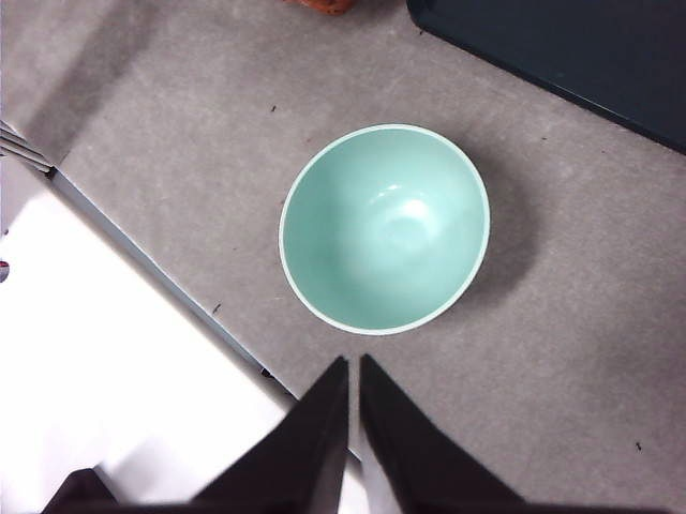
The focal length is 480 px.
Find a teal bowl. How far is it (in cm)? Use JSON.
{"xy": [384, 225], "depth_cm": 32.5}
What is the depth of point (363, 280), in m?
0.316
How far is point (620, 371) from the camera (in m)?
0.261
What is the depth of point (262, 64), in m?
0.388
